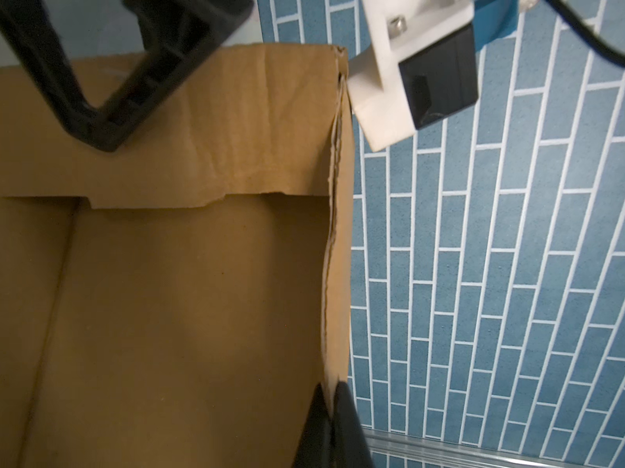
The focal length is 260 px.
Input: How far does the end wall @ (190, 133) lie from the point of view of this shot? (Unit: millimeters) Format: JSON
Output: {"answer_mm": 105}
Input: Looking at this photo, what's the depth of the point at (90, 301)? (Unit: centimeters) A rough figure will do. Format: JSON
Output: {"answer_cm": 16}
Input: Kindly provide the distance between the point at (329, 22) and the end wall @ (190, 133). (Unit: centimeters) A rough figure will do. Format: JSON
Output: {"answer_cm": 39}
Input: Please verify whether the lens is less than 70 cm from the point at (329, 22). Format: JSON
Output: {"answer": true}
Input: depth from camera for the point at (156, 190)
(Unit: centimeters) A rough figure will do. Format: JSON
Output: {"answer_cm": 12}
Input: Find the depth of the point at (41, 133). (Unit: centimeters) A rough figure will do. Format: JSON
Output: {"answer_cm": 12}
